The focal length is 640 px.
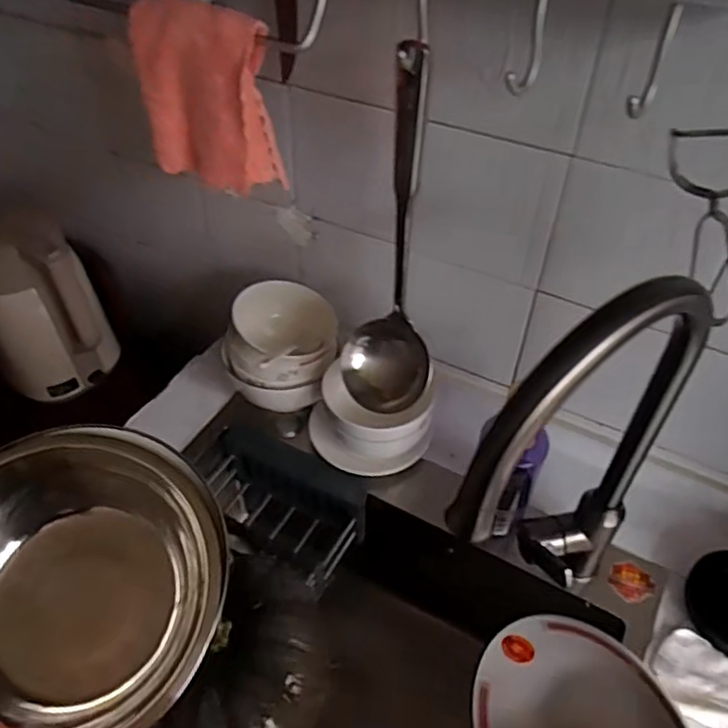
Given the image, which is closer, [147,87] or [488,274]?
[147,87]

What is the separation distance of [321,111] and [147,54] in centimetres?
22.5

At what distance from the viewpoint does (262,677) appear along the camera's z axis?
511 mm

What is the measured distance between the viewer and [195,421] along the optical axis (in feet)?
2.87

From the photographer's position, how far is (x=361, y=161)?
0.74m

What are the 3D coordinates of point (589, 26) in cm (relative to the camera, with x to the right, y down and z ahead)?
(18.4, -27.5, 52.0)

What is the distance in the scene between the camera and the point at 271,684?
510 millimetres

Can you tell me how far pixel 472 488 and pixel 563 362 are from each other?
8.9 centimetres

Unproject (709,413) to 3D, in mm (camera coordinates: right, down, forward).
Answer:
(461, 66, 851)

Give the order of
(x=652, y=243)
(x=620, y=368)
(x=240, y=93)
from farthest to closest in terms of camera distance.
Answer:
(x=620, y=368), (x=652, y=243), (x=240, y=93)

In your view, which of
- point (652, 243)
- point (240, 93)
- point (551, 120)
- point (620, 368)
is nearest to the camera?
point (240, 93)

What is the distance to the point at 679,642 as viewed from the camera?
2.110 feet

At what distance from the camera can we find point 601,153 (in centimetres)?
57.1

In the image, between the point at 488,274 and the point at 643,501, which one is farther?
the point at 643,501

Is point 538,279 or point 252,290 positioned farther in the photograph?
point 252,290

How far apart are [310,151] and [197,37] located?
250 mm

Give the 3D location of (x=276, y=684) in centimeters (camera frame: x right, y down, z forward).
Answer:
(-7.0, 25.7, 51.2)

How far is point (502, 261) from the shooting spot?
676mm

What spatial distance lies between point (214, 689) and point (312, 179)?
0.55 m

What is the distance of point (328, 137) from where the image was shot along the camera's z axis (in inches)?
28.74

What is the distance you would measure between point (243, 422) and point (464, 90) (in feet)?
1.61

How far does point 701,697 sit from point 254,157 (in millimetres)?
645

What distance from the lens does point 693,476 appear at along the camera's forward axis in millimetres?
767
